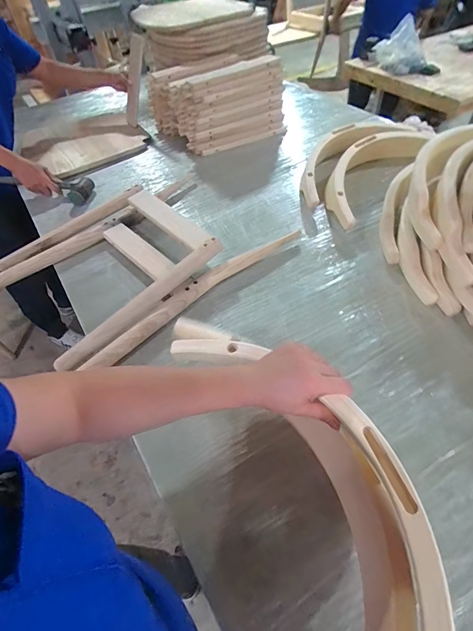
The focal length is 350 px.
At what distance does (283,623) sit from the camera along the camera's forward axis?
0.42 meters

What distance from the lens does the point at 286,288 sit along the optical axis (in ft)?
2.55

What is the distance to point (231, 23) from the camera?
1.40m

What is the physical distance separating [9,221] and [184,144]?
24.68 inches

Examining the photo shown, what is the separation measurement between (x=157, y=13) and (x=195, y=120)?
2.281ft

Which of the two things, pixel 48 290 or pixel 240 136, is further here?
pixel 48 290

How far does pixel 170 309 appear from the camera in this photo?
0.71m

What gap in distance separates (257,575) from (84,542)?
0.32m

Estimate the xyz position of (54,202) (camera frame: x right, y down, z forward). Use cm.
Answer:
(-54.0, -33.5, 102.7)

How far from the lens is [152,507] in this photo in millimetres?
1226

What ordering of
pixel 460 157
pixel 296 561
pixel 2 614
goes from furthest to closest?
1. pixel 460 157
2. pixel 296 561
3. pixel 2 614

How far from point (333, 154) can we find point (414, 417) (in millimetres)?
836

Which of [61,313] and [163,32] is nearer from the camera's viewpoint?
[163,32]

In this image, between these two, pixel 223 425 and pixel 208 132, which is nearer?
pixel 223 425

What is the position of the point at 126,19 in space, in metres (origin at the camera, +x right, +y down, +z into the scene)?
(-0.640, -1.721, 2.017)

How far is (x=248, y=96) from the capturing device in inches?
46.45

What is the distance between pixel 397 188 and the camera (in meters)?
0.86

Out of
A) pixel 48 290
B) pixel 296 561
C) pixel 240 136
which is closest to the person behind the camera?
pixel 296 561

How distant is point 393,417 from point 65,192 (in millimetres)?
1026

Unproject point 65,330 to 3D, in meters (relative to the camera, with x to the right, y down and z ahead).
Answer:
(-0.818, 0.074, 1.662)

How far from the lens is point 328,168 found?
107.1 cm

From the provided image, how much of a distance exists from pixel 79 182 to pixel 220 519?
3.180ft

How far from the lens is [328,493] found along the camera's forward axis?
504 mm
